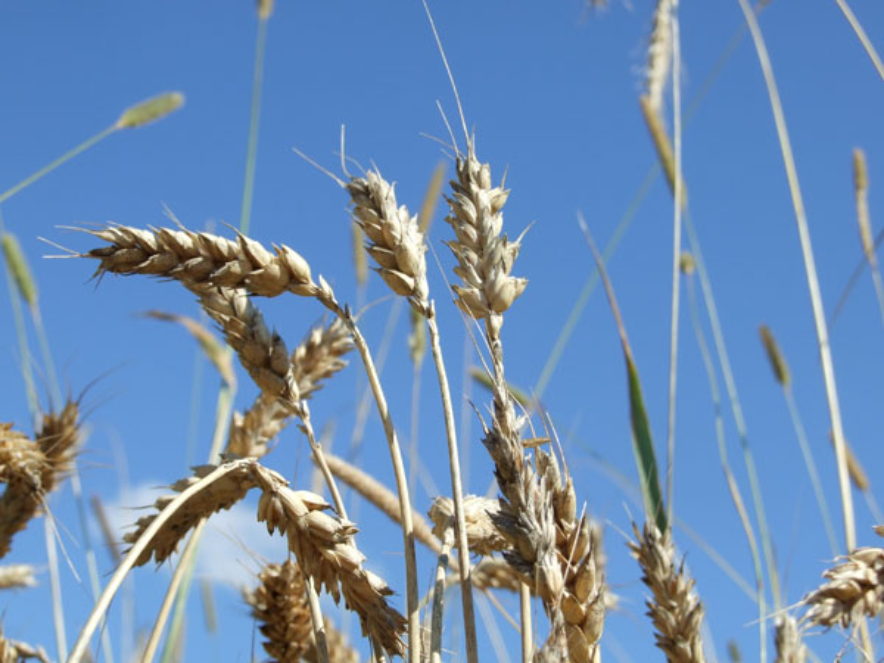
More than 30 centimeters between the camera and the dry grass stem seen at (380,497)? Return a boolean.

True

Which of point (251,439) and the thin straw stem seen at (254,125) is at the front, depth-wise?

Closer: point (251,439)

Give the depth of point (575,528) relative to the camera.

Somewhere near 35.3 centimeters.

